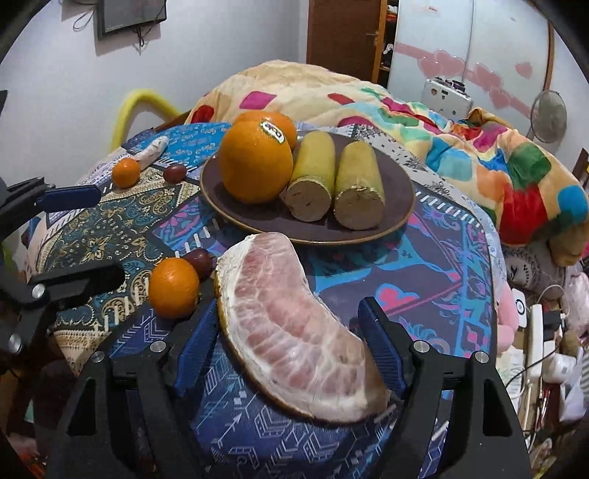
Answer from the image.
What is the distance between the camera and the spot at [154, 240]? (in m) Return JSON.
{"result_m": 0.157}
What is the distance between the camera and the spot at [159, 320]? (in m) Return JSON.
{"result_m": 0.114}
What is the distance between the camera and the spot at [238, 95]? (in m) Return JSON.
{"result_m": 0.567}
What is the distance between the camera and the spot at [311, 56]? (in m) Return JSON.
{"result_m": 1.967}
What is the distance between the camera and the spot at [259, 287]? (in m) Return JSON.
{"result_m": 0.105}
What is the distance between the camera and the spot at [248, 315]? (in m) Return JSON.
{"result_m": 0.097}
